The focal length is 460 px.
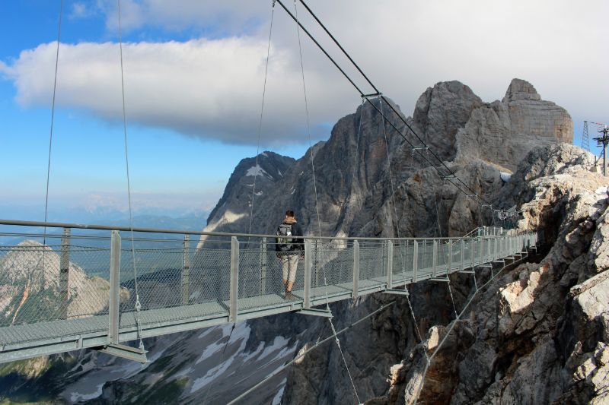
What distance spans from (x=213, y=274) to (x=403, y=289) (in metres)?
6.69

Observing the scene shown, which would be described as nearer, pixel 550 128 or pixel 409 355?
pixel 409 355

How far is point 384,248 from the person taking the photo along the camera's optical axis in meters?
11.0

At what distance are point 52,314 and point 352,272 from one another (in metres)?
6.06

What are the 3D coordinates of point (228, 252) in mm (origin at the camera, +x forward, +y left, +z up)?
(6441, 1071, -710)

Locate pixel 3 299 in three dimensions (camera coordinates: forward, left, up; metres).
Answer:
(4.41, 2.91, -0.94)

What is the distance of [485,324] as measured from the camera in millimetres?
13039

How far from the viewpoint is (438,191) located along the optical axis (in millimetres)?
38531

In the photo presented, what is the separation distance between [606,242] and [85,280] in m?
11.8

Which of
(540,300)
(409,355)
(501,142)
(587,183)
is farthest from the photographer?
(501,142)

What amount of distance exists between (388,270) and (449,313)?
17288 millimetres

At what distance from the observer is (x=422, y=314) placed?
91.4ft

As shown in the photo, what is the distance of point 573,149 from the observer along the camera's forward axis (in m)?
32.0

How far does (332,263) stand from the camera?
927 cm

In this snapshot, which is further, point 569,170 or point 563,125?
point 563,125

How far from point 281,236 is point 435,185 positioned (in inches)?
1339

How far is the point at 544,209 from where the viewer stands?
80.1 feet

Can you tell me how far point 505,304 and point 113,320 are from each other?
1088 centimetres

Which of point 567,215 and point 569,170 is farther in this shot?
point 569,170

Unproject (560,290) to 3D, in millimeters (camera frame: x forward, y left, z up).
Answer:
(12359, -6949, -2396)

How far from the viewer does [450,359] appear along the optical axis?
13.8 metres

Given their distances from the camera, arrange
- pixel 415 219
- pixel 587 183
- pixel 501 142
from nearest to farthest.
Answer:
pixel 587 183, pixel 415 219, pixel 501 142

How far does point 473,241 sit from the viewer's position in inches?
647
